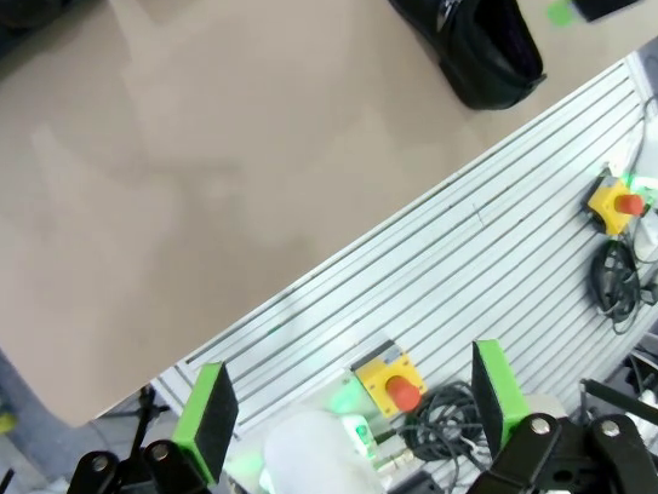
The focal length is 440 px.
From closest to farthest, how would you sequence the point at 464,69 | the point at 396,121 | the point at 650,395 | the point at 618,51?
the point at 464,69
the point at 396,121
the point at 618,51
the point at 650,395

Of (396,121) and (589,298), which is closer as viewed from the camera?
(396,121)

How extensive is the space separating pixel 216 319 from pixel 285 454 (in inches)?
9.58

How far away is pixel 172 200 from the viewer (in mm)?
401

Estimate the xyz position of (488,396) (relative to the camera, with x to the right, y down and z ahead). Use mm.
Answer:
(45, 43, 116)

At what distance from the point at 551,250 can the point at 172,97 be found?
2.070 ft

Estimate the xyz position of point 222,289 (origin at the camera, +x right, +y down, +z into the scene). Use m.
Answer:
(-0.105, 0.043, 0.426)

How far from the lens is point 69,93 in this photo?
35.7 centimetres

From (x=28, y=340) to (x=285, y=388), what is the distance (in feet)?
1.163

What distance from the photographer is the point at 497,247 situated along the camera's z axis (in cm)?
65.9

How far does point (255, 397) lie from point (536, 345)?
0.490m

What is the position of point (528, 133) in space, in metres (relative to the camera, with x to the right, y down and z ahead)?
(0.322, -0.183, 0.645)

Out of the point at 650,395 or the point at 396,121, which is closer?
the point at 396,121

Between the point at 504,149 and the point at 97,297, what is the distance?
59.3cm

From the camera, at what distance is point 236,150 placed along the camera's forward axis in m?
0.408

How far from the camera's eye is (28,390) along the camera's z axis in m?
1.195

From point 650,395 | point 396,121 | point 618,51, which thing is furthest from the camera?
point 650,395

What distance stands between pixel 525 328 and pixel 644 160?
398mm

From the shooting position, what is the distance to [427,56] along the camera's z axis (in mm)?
441

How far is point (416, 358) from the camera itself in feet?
2.140

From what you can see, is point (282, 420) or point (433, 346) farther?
point (433, 346)

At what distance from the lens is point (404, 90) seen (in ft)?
1.445

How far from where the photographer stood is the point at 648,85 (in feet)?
2.316
